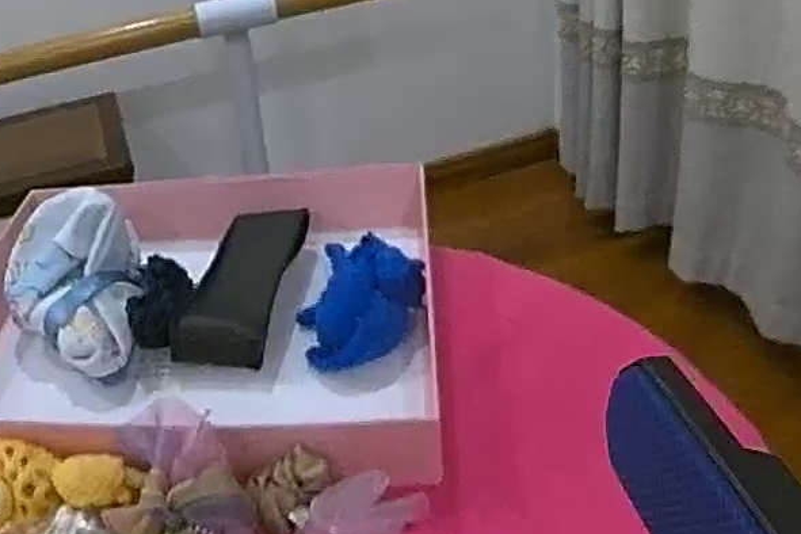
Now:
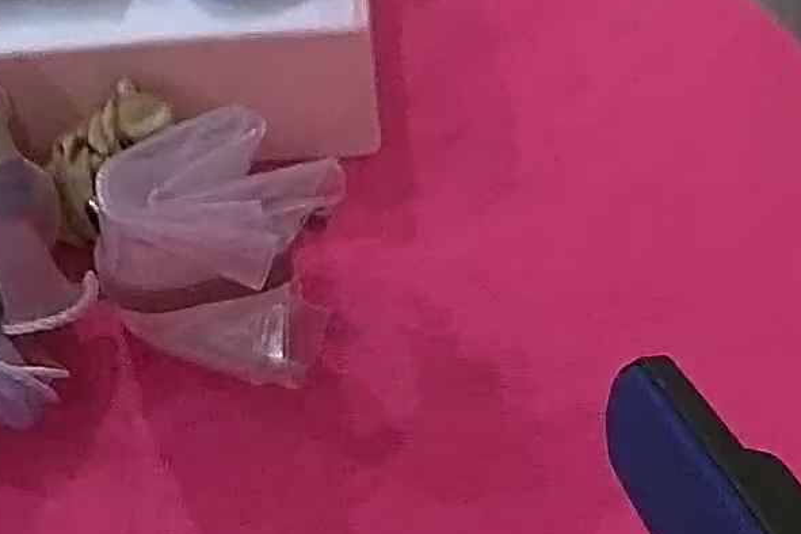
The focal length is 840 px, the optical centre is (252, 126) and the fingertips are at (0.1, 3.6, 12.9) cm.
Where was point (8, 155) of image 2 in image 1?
[235, 489]
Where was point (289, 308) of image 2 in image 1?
out of view
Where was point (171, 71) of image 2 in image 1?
[323, 439]
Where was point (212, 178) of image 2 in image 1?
[360, 508]
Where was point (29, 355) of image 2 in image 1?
out of view
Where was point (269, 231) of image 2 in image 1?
[389, 530]
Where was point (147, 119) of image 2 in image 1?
[311, 469]
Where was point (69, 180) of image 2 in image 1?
[264, 501]
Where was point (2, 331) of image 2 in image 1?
out of view
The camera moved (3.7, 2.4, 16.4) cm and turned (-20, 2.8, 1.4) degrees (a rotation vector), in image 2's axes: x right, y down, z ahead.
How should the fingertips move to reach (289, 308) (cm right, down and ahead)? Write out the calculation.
Match in image 1: out of view, so can't triangulate
Estimated depth ≈ 19.3 cm
Right of the camera = (x - centre x) · depth / focal length = (289 - 252) · 19.3 / 840 = 0.9 cm
Down from the camera = (y - centre y) · depth / focal length = (308 - 126) · 19.3 / 840 = 4.2 cm
From the fingertips = (right, down, depth) - fingertips = (0.9, 4.2, 19.3) - (0.1, 3.6, 12.9) = (0.8, 0.6, 6.4) cm
Between the fingers? no
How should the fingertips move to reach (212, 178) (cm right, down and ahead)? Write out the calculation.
Match in image 1: (360, 508)
Lens distortion: too large to triangulate
Estimated depth ≈ 16.4 cm
Right of the camera = (x - centre x) · depth / focal length = (212 - 252) · 16.4 / 840 = -0.8 cm
Down from the camera = (y - centre y) · depth / focal length = (178 - 126) · 16.4 / 840 = 1.0 cm
From the fingertips = (right, down, depth) - fingertips = (-0.8, 1.0, 16.4) - (0.1, 3.6, 12.9) = (-0.9, -2.6, 3.5) cm
Between the fingers? no
